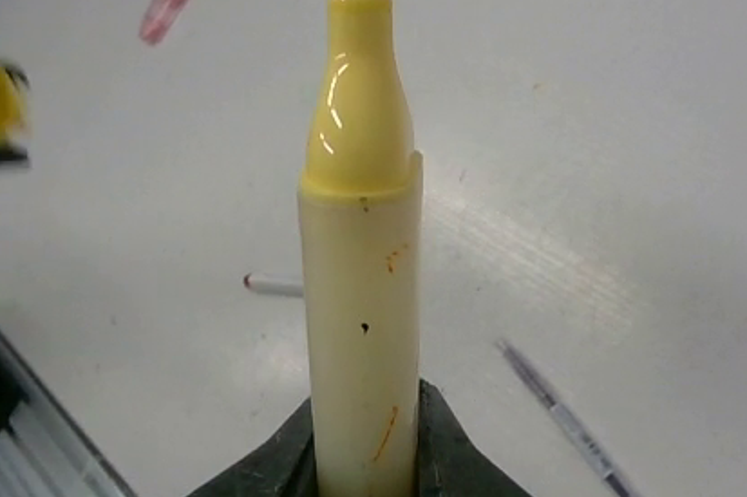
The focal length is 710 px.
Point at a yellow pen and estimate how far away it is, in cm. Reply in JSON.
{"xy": [362, 163], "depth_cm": 7.8}
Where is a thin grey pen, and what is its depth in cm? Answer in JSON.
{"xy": [539, 385], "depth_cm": 41.8}
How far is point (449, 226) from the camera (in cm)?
46.6
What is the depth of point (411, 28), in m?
0.511
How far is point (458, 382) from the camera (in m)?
0.441
